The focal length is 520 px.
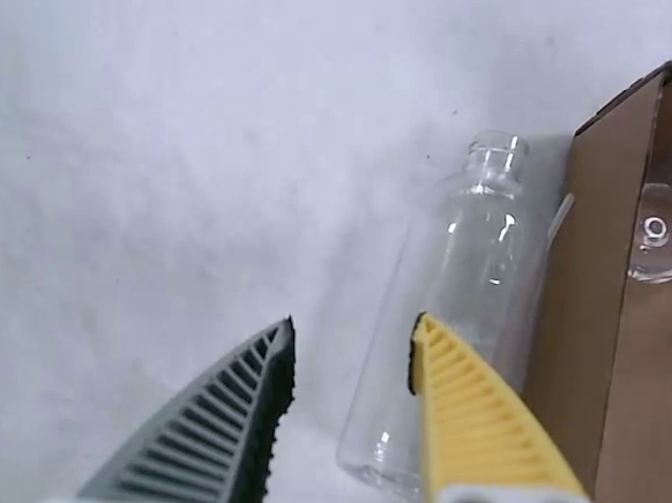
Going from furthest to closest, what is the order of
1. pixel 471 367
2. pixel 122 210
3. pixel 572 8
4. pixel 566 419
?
pixel 572 8 > pixel 122 210 > pixel 566 419 > pixel 471 367

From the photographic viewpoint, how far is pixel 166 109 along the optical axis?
18.5 centimetres

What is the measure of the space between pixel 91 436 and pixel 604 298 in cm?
15.8

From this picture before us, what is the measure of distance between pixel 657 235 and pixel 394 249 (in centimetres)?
9.6

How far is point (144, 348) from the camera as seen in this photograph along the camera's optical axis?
0.552 feet

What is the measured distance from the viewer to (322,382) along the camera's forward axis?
6.79 inches

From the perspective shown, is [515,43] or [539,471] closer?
[539,471]

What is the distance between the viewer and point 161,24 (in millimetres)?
191

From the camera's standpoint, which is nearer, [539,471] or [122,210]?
[539,471]

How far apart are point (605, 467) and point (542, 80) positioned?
143 mm

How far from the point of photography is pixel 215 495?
77 mm

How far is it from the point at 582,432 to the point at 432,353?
0.167 ft

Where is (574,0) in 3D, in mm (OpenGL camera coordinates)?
(97, 102, -214)

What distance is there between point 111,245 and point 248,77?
7.7cm

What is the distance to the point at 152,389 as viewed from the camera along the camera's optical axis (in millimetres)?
166

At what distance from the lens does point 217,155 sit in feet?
0.603

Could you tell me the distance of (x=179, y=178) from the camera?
0.181 m

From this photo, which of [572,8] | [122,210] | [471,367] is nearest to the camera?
[471,367]

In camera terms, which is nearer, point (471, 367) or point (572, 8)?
point (471, 367)

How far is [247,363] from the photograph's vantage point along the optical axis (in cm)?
11.0

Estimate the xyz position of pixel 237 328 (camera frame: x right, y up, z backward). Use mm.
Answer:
(-33, -26, -173)

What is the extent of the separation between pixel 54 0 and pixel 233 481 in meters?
0.187

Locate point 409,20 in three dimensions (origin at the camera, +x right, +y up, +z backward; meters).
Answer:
(0.028, 0.089, -0.203)
